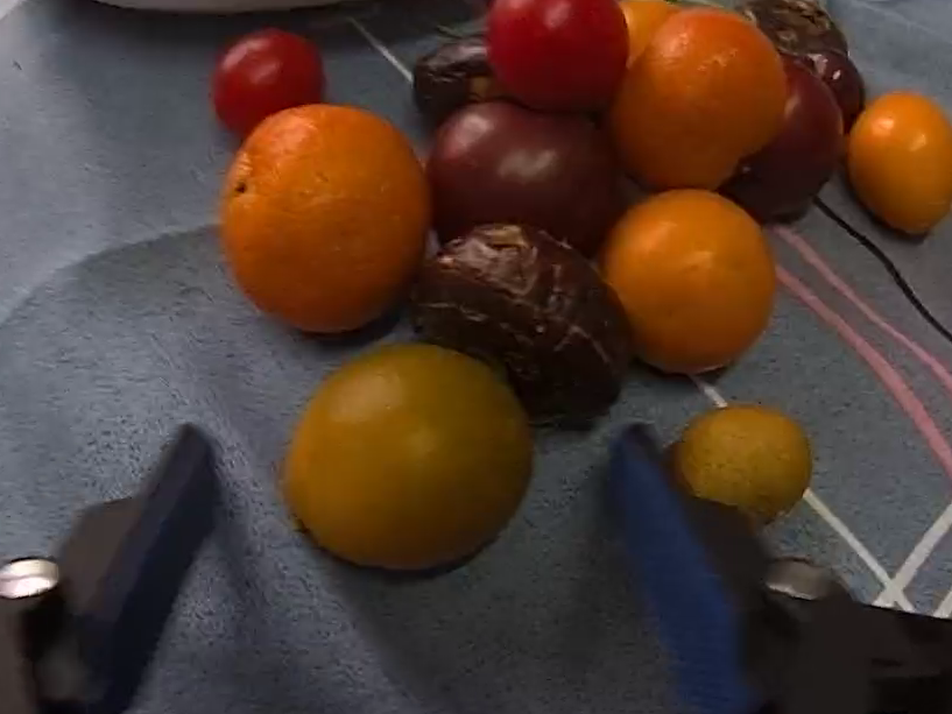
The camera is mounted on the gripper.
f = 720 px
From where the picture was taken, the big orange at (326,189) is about 5.1 inches away.
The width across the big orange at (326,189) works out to 1.6 inches.
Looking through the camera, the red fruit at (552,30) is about 5.1 inches away.
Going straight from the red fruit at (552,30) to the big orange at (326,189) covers 2.1 inches.
